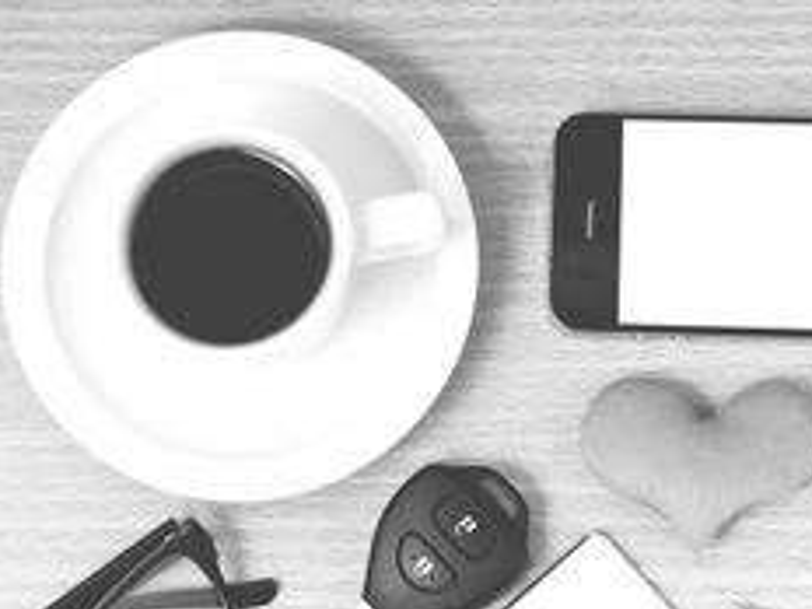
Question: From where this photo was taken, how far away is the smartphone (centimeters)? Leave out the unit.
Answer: 73.2

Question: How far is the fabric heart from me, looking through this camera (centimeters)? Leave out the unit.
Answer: 72.6

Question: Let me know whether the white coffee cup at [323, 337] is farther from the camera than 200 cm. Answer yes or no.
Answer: no

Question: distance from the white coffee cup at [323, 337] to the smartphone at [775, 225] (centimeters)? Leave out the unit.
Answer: 13.3

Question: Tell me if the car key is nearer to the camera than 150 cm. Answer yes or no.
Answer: yes

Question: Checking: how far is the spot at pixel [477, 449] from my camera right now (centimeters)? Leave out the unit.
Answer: 73.9

